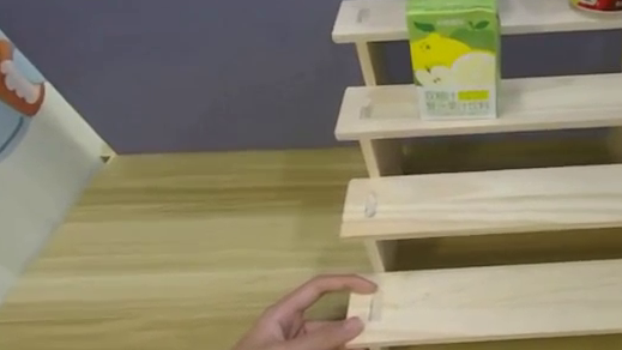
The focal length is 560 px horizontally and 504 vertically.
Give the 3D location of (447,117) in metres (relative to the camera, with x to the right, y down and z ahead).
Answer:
(0.106, -0.051, 0.443)

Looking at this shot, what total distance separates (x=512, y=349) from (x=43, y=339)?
41.0 cm

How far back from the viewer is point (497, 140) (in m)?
0.61

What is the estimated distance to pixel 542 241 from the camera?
532 mm

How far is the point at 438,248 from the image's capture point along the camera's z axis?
549mm

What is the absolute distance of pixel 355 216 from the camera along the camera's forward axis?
466 mm

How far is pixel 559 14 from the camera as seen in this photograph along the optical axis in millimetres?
430

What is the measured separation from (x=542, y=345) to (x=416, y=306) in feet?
0.37

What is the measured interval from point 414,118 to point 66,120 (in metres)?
0.44

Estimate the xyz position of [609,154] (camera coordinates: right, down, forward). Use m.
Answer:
(0.327, -0.023, 0.571)

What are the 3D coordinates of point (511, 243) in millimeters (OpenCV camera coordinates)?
(194, 78, 537)

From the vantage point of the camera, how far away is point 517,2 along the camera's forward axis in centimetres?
45.7

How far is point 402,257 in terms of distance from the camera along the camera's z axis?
22.09 inches

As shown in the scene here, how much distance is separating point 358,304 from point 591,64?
1.106 ft

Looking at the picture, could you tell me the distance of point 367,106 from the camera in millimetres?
479

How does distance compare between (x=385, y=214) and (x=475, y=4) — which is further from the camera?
(x=385, y=214)

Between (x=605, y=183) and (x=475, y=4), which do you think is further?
(x=605, y=183)

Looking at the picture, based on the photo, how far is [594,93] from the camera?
1.381 ft

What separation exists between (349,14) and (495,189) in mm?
209

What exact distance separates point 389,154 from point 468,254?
0.588 feet
